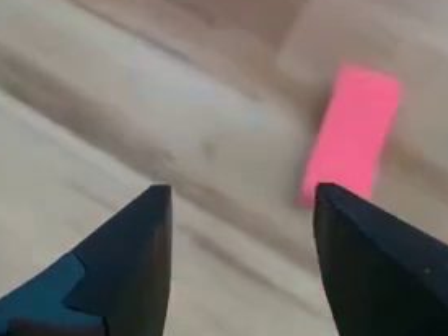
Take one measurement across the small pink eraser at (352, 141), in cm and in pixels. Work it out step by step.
Physical size: about 2.0 cm
Edges: (320, 132), (379, 150)
Size in the image = sqrt((379 - 320)^2 + (150 - 132)^2) = 62 px
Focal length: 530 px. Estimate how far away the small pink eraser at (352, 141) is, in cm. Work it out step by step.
Distance = focal length * physical size / size in the image = 530 * 2.0 / 62 = 17.1 cm
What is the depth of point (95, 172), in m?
0.201
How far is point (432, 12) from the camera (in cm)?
17.2
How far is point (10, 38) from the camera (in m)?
0.207
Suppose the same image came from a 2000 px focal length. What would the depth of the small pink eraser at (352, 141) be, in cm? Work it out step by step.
Distance = focal length * physical size / size in the image = 2000 * 2.0 / 62 = 64.5 cm
